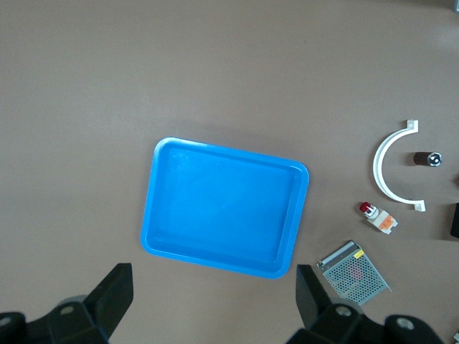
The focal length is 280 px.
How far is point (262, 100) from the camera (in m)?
0.602
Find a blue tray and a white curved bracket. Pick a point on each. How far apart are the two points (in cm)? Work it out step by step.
Blue tray: at (224, 207), depth ≈ 62.6 cm
White curved bracket: at (412, 125), depth ≈ 58.0 cm
Gap across the image ≈ 43.5 cm
Depth gap = 62.6 − 58.0 = 4.6 cm
Distance = √(gap across the image² + depth gap²) = √(43.5² + 4.6²) = 43.7 cm
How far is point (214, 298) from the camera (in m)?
0.650
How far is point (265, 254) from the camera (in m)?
0.635
